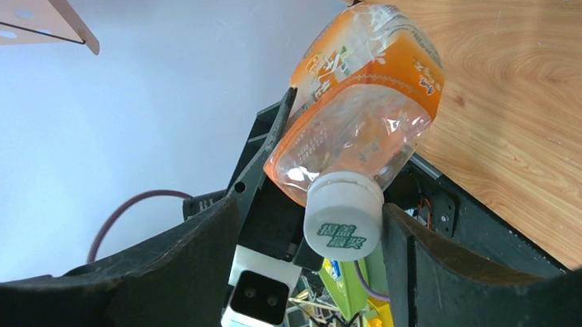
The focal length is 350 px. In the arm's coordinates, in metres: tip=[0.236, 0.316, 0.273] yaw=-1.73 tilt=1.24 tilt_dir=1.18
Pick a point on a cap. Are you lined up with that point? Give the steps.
Cap: pixel (344, 215)
Spot straight below the gripper: right of the picture
Offset right in the picture ~ 0.017 m, ignoring height (the point only appears left of the landing spot because of the viewpoint)
Offset up in the picture ~ 0.008 m
Picture right, in the arm's axes = (cos(yaw), sin(yaw)) = (cos(-1.73), sin(-1.73)) = (-0.159, -0.987)
Picture up, in the arm's axes = (-sin(yaw), cos(yaw)) = (0.987, -0.159)
Move = offset right * picture right + offset up * picture up = 0.017 * (-0.159, -0.987) + 0.008 * (0.987, -0.159) = (0.005, -0.018) m
Target = tip + move = (0.236, 0.316) + (0.005, -0.018) = (0.241, 0.298) m
Distance to move = sqrt(0.005**2 + (-0.018)**2) = 0.019 m
Lined up (within 0.02 m)? 0.019 < 0.02, so yes
